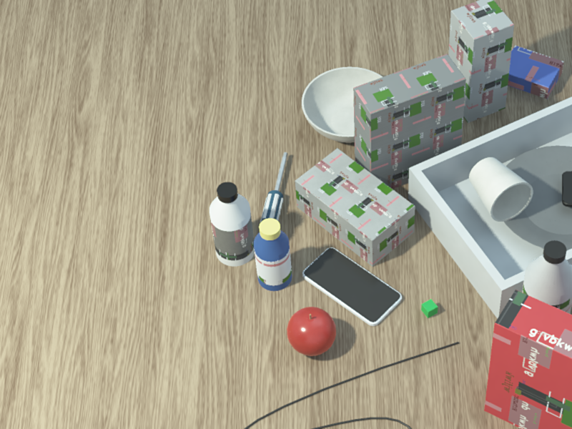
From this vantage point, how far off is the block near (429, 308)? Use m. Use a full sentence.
From the lens, the block near (429, 308) is about 1.99 m away.
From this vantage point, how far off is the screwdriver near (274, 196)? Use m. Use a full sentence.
From the lens, the screwdriver near (274, 196) is about 2.13 m away.
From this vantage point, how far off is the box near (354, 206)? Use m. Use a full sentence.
From the lens, the box near (354, 206) is about 2.05 m away.
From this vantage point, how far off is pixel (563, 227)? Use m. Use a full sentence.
From the lens, pixel (563, 227) is about 2.08 m away.
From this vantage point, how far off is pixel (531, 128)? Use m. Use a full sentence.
From the lens, pixel (531, 128) is about 2.14 m away.
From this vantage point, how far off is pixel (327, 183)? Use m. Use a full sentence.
From the lens, pixel (327, 183) is about 2.09 m away.
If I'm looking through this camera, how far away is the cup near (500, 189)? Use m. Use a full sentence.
Seen from the camera, the cup near (500, 189) lies at a depth of 2.03 m.
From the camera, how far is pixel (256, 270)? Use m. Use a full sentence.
From the look of it, pixel (256, 270) is 2.07 m from the camera.
